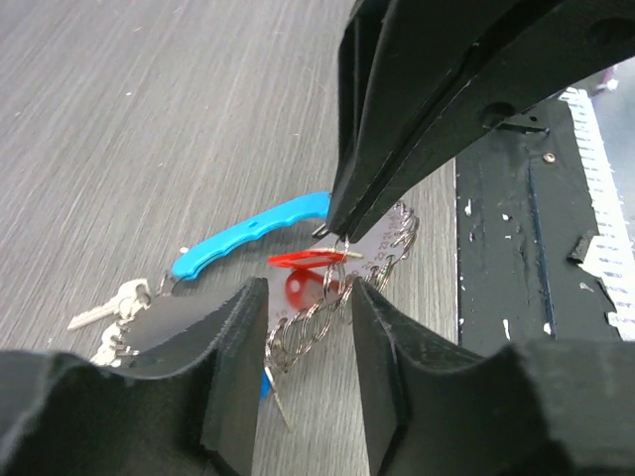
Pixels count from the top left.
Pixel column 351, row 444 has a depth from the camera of 21.5 centimeters.
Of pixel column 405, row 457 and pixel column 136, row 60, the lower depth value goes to pixel column 405, row 457.
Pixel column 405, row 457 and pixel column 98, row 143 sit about 33.4 centimeters from each other.
